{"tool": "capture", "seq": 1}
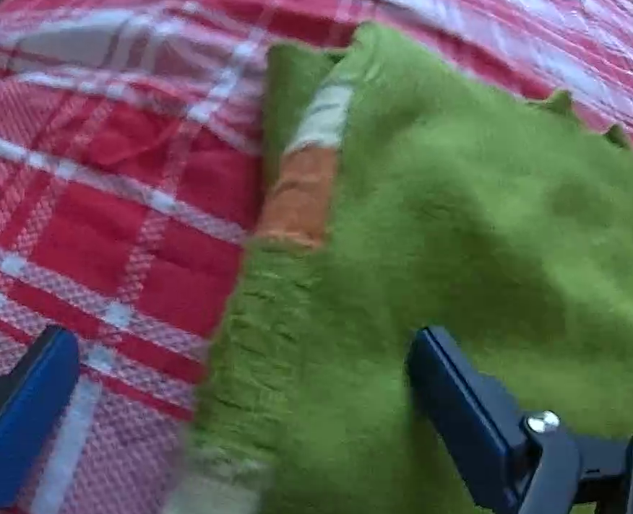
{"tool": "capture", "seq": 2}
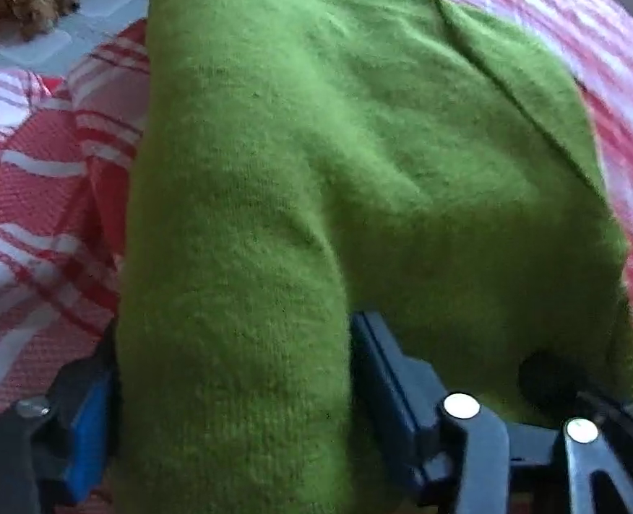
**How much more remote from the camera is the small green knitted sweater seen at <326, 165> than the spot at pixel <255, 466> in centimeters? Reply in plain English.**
About 3.4 cm.

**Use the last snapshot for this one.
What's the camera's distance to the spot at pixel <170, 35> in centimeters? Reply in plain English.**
Depth: 11.9 cm.

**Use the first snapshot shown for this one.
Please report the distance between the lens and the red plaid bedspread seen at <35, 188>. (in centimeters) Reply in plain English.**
Roughly 12.7 cm.

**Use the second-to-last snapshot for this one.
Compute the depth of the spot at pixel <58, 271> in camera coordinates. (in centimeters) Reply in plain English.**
I'd say 11.7 cm.

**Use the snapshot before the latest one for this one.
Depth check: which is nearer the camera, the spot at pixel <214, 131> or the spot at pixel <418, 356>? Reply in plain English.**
The spot at pixel <418, 356> is nearer.

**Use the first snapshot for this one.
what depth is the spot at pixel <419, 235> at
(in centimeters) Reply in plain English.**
Roughly 13.7 cm.

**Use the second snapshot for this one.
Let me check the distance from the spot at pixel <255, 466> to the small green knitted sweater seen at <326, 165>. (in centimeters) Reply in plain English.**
Looks like 7.1 cm.

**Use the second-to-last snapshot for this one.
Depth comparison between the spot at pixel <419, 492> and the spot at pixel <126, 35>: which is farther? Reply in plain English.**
It's the spot at pixel <126, 35>.

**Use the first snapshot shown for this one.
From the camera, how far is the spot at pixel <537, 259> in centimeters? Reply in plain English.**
It's 14.2 cm away.

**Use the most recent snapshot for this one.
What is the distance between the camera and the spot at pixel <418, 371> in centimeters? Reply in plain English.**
It's about 8.9 cm away.

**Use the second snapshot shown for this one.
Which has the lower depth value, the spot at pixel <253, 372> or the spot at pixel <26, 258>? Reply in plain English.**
The spot at pixel <253, 372>, I think.

